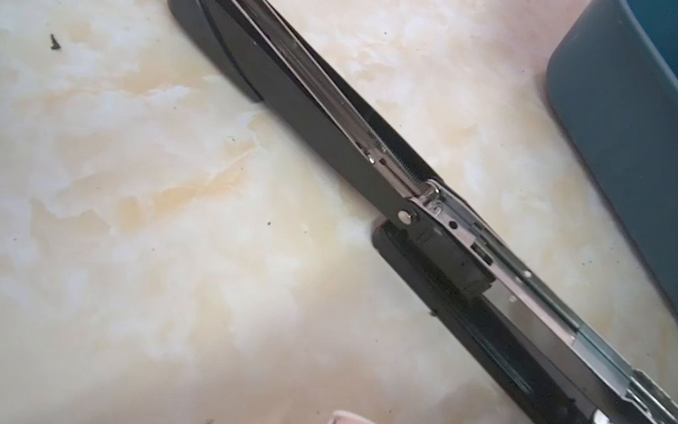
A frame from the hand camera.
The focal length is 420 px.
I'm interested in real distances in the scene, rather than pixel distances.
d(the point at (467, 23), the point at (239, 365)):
23.7 cm.
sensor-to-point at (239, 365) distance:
14.5 cm.
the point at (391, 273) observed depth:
17.8 cm.
